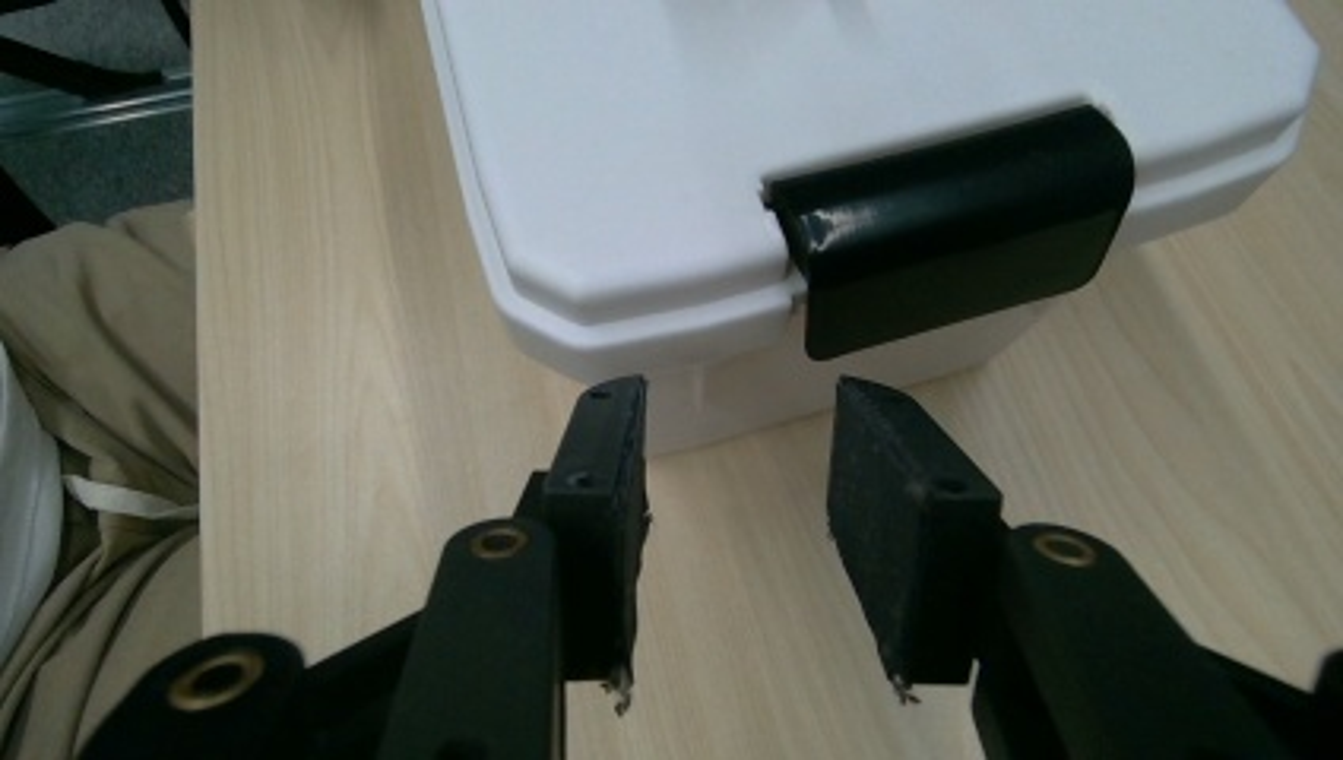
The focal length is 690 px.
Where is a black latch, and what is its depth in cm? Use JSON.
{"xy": [954, 229], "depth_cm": 13.1}
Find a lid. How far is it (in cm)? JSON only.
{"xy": [635, 109], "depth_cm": 14.0}
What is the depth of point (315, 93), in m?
0.332
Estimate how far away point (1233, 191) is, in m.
0.147
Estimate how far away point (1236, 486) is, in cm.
25.5
